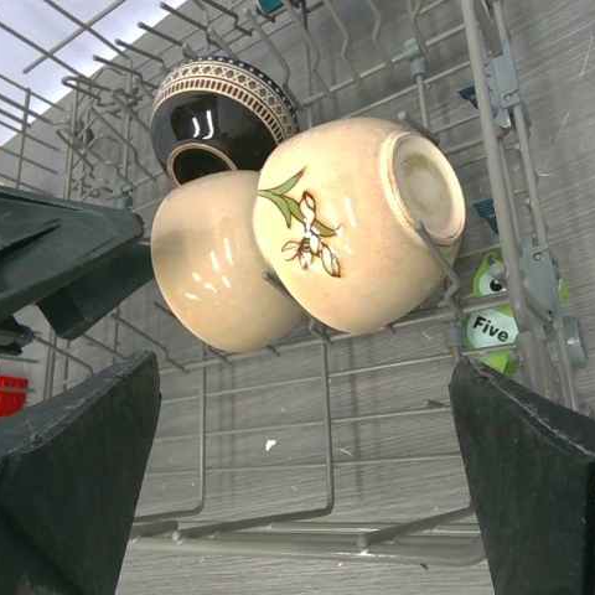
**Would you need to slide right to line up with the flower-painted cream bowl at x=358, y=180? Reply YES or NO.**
YES

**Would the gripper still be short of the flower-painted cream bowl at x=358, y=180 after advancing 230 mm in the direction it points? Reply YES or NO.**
NO

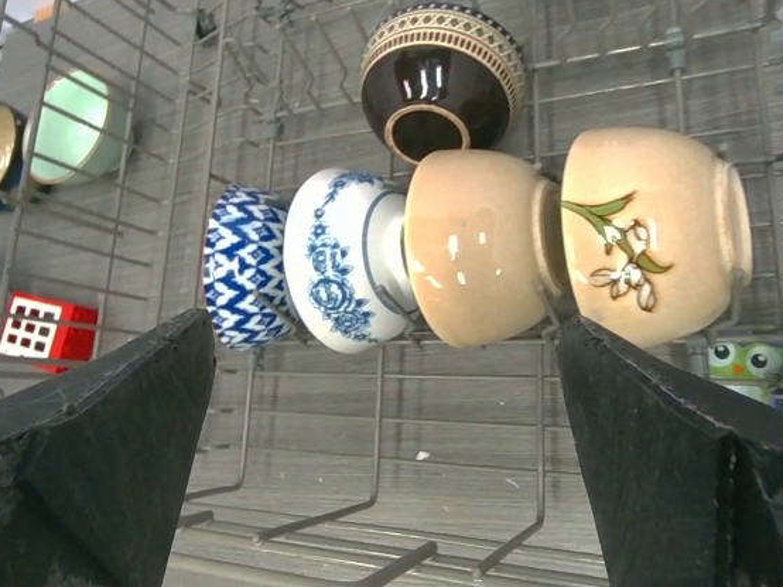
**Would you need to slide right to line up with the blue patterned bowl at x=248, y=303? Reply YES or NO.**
NO

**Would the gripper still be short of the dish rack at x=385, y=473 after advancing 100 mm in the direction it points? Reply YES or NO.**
NO

